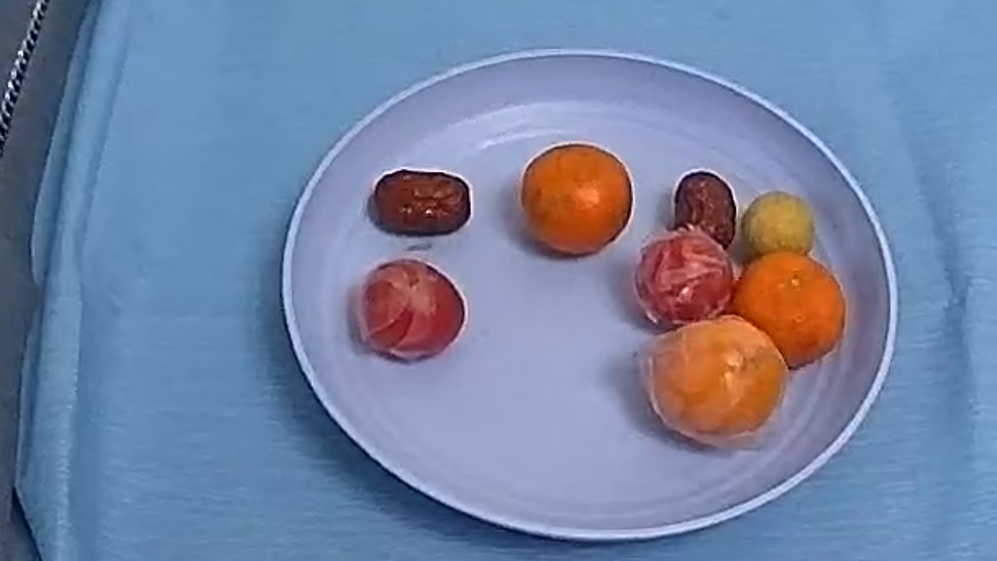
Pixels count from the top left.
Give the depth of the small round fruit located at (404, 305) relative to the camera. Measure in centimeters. 37.8cm
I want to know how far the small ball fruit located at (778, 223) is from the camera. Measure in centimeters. 39.4cm
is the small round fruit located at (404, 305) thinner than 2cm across No
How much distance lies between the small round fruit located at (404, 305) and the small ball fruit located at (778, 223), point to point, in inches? 5.1in
